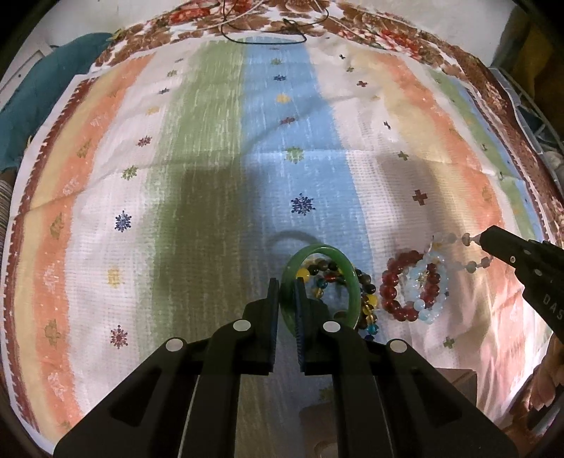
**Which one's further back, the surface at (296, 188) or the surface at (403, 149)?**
the surface at (403, 149)

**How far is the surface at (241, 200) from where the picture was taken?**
202 mm

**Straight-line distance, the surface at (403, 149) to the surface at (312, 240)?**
184 mm

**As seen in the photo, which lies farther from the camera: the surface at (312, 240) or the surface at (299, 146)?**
the surface at (299, 146)

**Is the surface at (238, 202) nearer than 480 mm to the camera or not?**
yes

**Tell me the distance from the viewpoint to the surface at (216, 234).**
187 mm

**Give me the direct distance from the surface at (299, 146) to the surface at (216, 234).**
131 mm

